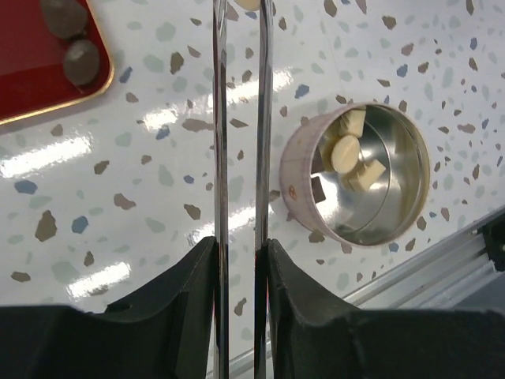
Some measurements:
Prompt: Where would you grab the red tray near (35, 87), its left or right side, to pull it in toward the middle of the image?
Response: right

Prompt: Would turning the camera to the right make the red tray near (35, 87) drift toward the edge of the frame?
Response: yes

